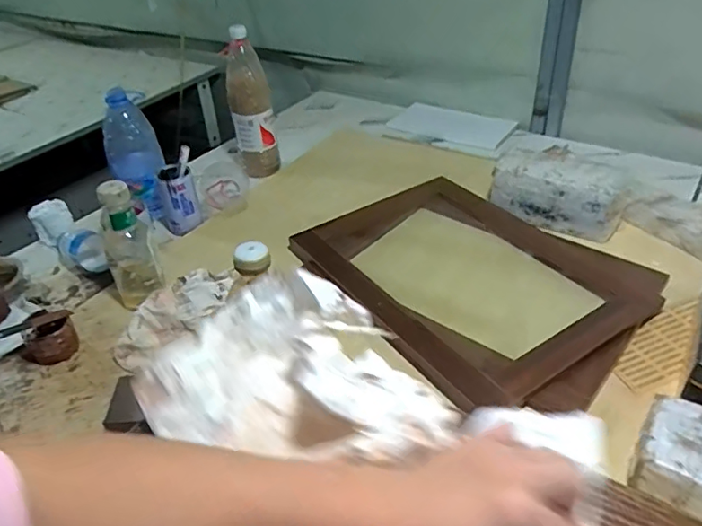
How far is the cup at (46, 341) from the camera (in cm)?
78.5
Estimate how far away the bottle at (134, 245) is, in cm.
81.7
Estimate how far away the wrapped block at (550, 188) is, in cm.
98.5
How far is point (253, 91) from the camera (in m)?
1.089
